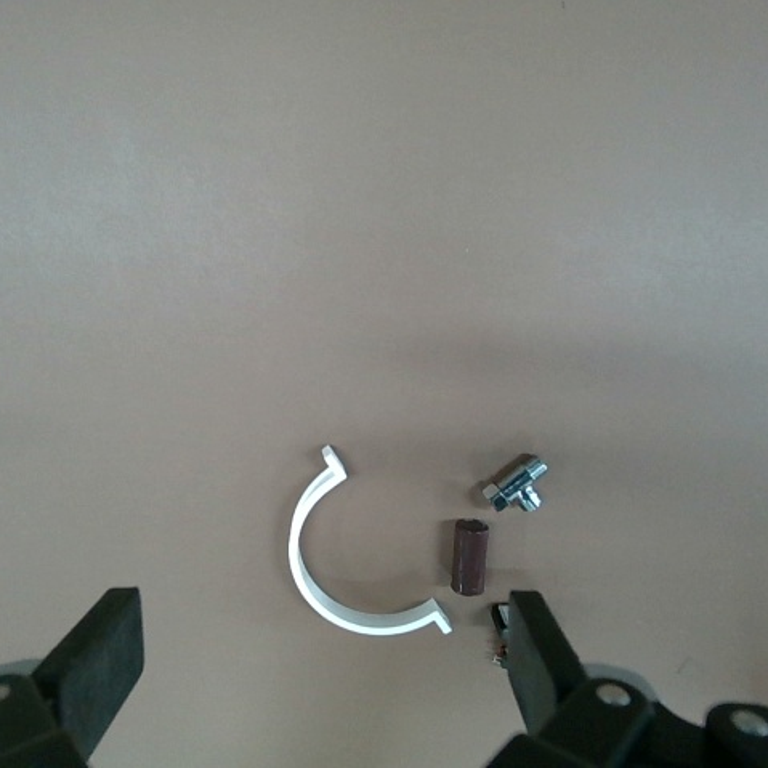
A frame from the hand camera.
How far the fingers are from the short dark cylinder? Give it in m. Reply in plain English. 0.392 meters, roughly.
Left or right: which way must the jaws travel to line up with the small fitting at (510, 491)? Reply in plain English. Easy: right.
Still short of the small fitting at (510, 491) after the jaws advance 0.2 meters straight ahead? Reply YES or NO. YES
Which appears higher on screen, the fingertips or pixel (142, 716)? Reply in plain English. In the picture, the fingertips appear higher than pixel (142, 716).
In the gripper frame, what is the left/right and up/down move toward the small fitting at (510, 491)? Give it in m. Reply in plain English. Go 0.136 meters right and 0.057 meters down.
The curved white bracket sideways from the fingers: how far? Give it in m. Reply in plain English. I'd say 0.026 meters right.
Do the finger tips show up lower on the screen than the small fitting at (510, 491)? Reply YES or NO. YES.
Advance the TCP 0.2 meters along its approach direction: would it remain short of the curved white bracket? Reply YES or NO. YES
